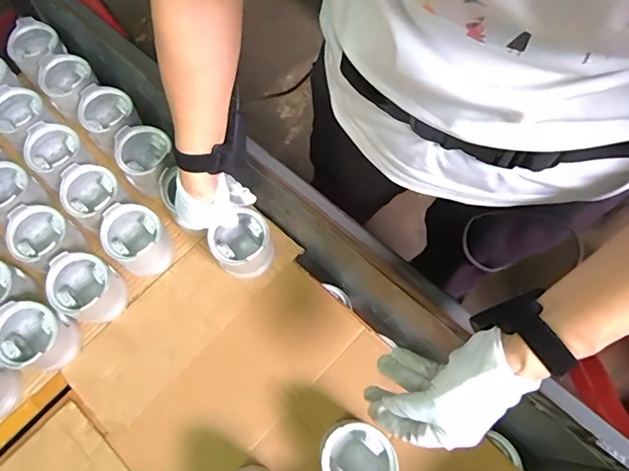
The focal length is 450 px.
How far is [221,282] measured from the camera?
66.7 cm

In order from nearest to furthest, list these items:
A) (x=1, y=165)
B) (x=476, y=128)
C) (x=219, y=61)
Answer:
(x=476, y=128) < (x=219, y=61) < (x=1, y=165)

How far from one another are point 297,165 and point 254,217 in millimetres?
748

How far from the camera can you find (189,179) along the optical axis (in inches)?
18.95

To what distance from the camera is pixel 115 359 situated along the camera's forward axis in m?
0.61

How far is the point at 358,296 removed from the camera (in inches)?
27.25

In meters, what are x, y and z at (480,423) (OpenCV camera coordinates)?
(0.136, 0.155, 0.383)

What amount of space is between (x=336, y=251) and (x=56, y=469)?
471 millimetres

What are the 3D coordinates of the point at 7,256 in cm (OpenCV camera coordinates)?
(-47.1, 3.3, 65.0)

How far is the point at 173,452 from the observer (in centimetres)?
58.7

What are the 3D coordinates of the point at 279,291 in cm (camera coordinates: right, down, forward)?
(-5.4, 8.4, 66.7)

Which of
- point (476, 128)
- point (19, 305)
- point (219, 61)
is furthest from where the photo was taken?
point (19, 305)

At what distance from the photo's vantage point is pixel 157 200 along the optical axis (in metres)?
0.70

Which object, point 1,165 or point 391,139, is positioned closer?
point 391,139

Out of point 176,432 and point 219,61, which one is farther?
point 176,432

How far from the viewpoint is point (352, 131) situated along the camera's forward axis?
0.44 metres

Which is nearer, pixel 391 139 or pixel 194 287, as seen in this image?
pixel 391 139

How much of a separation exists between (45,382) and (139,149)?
1.221 feet

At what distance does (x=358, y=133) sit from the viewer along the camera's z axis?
432mm

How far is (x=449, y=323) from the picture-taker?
500 mm

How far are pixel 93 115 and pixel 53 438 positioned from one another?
486mm

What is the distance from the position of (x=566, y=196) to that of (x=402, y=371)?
0.22 m

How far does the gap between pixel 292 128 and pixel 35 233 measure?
0.89 metres
